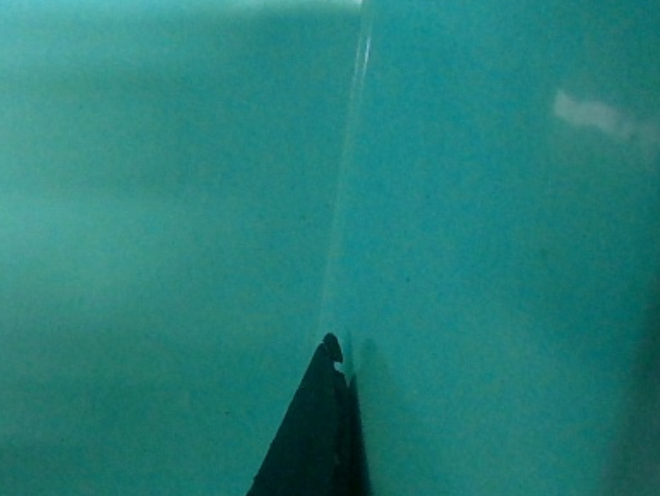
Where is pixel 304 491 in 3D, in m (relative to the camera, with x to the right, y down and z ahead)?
(-0.003, 0.024, 0.069)

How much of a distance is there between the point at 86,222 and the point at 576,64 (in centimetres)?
10.1

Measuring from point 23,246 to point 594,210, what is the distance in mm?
113

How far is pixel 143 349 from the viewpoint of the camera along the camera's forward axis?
13.9 centimetres

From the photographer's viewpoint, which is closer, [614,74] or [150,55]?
[614,74]

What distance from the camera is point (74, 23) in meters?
0.115

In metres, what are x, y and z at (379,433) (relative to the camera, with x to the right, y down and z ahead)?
(0.006, 0.021, 0.079)

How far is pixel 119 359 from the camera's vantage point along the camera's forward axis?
13.9 centimetres

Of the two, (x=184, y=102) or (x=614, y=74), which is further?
(x=184, y=102)

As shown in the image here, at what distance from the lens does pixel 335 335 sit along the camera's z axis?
0.393 ft

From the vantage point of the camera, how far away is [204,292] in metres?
0.136

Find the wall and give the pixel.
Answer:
(530, 234)

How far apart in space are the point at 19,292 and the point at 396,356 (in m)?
0.087

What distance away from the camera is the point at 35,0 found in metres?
0.113

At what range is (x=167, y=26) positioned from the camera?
4.69 inches

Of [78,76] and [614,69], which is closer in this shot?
[614,69]

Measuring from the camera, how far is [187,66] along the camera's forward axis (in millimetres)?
123

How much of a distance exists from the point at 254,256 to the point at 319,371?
4.5 cm
